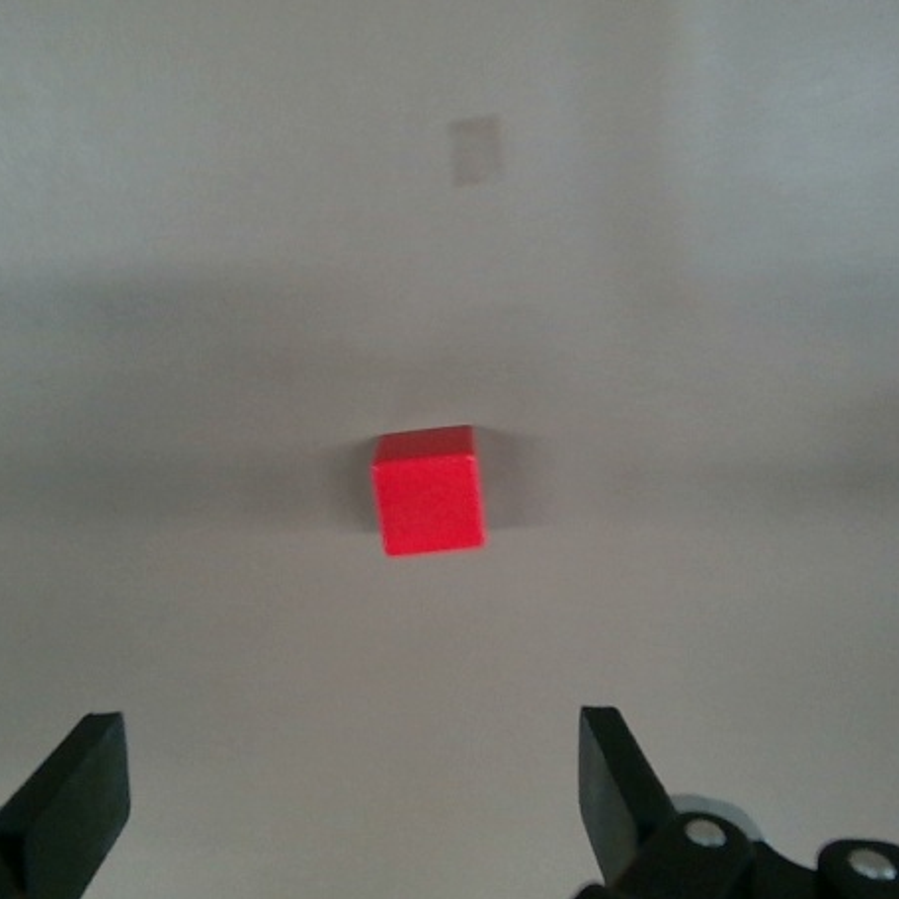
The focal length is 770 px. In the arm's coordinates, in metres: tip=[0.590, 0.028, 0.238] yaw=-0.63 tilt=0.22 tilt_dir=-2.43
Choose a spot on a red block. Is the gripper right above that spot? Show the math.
Red block: at (427, 490)
Where the gripper would land: (408, 416)
Gap right in the picture ≈ 0.011 m
Gap up in the picture ≈ -0.023 m
Picture right, in the arm's axes = (cos(yaw), sin(yaw)) = (cos(-0.63), sin(-0.63)) = (0.808, -0.589)
Picture up, in the arm's axes = (-sin(yaw), cos(yaw)) = (0.589, 0.808)
Move = gap right × picture right + gap up × picture up = 0.011 × (0.808, -0.589) + (-0.023) × (0.589, 0.808) = (-0.005, -0.025) m
Target = tip + move = (0.590, 0.028) + (-0.005, -0.025) = (0.585, 0.003) m
Length of the move = √((-0.005)² + (-0.025)²) = 0.025 m
Lined up (within 0.02 m)? 0.025 ≥ 0.02, so no
